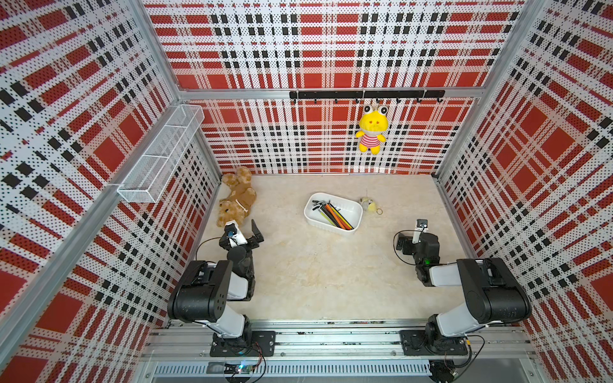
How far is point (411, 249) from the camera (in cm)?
85.3
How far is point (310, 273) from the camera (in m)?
0.905
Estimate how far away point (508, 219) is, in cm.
82.8
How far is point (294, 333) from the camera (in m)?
0.781
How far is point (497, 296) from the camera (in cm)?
45.6
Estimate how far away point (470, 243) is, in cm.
104.2
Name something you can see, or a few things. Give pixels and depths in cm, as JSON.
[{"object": "black hook rail", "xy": [356, 94], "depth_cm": 90.4}, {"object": "yellow frog plush toy", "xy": [373, 122], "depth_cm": 93.0}, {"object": "white wire mesh basket", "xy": [145, 183], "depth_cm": 69.5}]
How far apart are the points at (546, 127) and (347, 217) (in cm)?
72.6
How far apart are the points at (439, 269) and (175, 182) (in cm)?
98.0
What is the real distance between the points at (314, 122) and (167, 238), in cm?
75.1
